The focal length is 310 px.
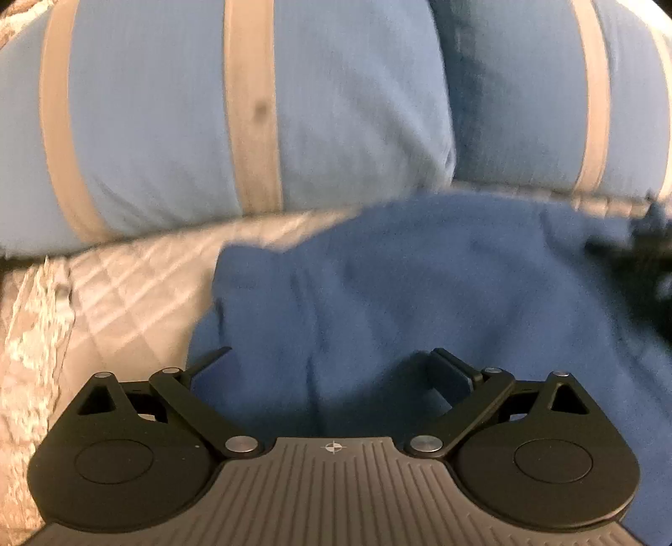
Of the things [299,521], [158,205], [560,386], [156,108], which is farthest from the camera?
[158,205]

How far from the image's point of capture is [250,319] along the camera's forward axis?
0.15 metres

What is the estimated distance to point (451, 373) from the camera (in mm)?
106

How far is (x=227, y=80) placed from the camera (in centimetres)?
20.6

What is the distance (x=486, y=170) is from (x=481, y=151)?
0.069ft

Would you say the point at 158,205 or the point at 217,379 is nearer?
the point at 217,379

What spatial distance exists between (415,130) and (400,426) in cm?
23.3

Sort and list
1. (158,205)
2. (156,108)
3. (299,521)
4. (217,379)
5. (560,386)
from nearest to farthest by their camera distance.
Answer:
(299,521) → (560,386) → (217,379) → (156,108) → (158,205)

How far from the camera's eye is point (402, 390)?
0.12m

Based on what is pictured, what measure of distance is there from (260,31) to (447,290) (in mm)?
251

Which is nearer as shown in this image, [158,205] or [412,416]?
[412,416]

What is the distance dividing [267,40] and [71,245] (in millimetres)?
295

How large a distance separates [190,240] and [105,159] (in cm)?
12.0

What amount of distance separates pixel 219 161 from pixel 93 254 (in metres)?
0.18

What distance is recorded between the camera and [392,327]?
14.7 centimetres

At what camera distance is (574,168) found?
256mm

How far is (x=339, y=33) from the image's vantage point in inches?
7.96

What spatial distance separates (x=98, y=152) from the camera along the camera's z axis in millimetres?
206

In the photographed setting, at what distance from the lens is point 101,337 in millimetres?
188

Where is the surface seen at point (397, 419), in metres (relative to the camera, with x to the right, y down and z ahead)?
(0.027, 0.057, 0.117)

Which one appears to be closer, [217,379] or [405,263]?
[217,379]

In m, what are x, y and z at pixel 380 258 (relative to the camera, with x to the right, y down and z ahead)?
(0.027, -0.013, 0.175)

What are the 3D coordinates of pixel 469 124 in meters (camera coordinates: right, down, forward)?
(0.138, -0.159, 0.261)
